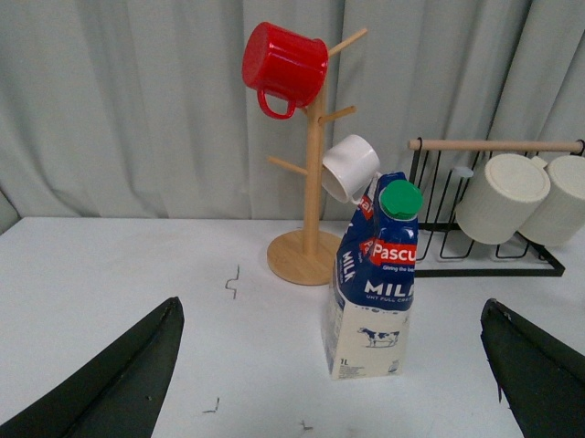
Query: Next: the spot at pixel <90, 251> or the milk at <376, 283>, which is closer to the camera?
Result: the milk at <376, 283>
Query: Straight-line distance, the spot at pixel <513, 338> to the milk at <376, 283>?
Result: 20.4 centimetres
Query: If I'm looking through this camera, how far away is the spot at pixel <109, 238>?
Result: 58.1 centimetres
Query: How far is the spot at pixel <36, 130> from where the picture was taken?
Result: 52.8 centimetres
